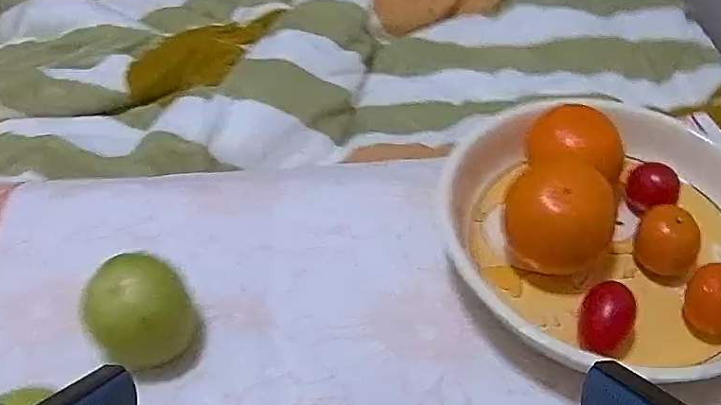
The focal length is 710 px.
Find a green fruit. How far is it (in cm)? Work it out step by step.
Location: (135, 305)
Opposite edges: (103, 263), (174, 357)
Size in pixels = √((174 − 103)² + (357 − 263)²) = 118 px
Actual size ≈ 5.2 cm
Distance from the camera = focal length × actual size / size in pixels = 710 × 5.2 / 118 = 31.3 cm
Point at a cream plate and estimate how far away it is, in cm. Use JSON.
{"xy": [656, 138], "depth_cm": 40.5}
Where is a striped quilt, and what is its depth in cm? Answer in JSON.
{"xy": [147, 27], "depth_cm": 86.2}
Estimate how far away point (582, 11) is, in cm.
90.7
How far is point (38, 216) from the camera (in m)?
0.39
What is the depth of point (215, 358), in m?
0.32
